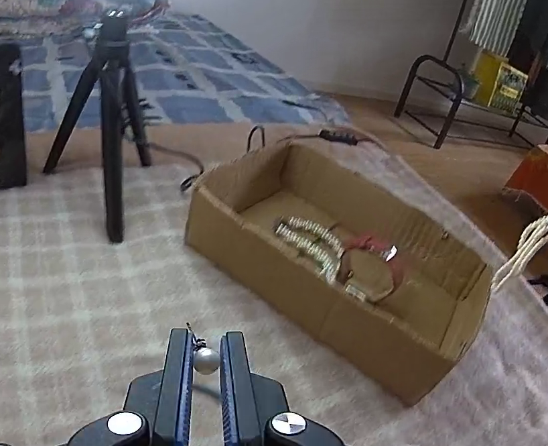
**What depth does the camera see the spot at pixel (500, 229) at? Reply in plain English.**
The camera is separated from the spot at pixel (500, 229) by 55.0 in.

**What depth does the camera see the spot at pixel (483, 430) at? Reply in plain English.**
The camera is separated from the spot at pixel (483, 430) by 11.3 in.

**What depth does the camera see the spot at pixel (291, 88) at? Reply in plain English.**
The camera is separated from the spot at pixel (291, 88) by 35.3 in.

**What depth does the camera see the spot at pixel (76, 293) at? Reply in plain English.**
The camera is separated from the spot at pixel (76, 293) by 11.3 in.

